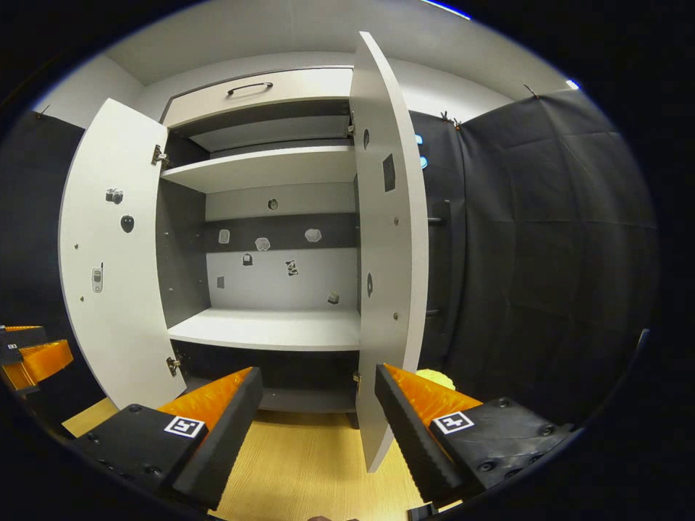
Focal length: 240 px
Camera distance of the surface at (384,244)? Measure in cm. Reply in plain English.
The camera sees the surface at (384,244) at a depth of 25.3cm.
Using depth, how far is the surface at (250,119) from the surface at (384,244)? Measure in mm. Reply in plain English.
The distance separating the surface at (250,119) and the surface at (384,244) is roughly 536mm.
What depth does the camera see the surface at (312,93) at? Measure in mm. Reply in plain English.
The range from the camera to the surface at (312,93) is 397mm.
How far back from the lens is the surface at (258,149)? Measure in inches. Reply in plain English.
The surface at (258,149) has a depth from the camera of 25.8in.
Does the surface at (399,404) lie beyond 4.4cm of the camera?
Yes.
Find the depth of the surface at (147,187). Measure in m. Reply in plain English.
The range from the camera to the surface at (147,187) is 0.351m.
